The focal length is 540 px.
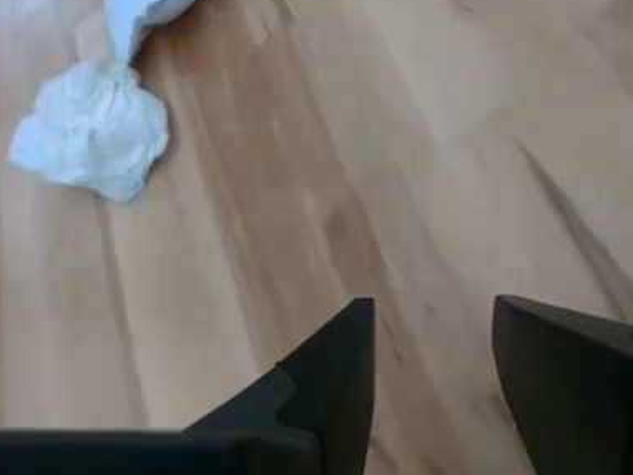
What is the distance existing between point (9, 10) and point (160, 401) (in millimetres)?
243

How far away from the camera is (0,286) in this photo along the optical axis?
0.258m

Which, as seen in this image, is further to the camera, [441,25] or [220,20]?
[220,20]

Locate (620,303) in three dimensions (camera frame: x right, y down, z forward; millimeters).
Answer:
(73, 16, 121)

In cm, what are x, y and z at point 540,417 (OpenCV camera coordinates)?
(3.4, 2.7, 7.7)

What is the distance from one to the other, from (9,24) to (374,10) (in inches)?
9.00

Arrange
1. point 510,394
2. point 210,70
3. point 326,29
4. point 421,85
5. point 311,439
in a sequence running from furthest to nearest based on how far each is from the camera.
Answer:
point 210,70, point 326,29, point 421,85, point 510,394, point 311,439

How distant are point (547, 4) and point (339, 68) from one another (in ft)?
0.226

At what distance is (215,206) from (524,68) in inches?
4.50

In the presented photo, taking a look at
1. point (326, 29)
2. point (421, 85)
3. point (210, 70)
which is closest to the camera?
point (421, 85)

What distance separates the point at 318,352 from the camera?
81mm

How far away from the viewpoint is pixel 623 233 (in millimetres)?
123

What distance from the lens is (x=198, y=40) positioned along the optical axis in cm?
22.2

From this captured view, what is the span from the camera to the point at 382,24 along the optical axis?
0.573 feet

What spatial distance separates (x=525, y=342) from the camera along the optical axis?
0.276 feet

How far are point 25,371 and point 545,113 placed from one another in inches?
8.77

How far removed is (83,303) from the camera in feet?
0.740

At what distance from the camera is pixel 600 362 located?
0.067 metres

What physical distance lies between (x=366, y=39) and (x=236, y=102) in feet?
0.181

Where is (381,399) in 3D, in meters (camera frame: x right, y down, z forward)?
(0.018, 0.045, 0.150)

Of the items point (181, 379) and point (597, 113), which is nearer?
point (597, 113)

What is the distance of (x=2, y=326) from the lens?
251mm
